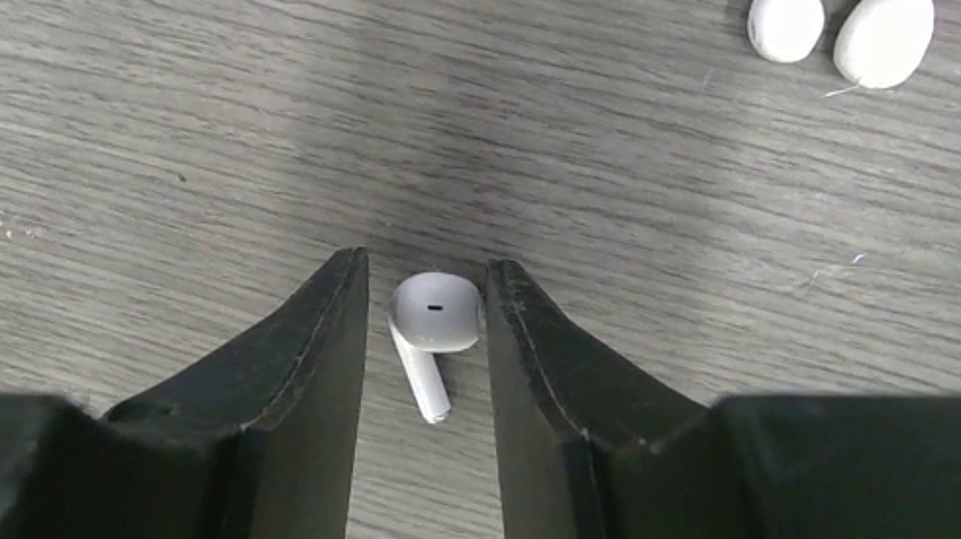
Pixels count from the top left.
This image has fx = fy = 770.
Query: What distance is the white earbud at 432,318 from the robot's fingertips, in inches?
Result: approx. 0.3 in
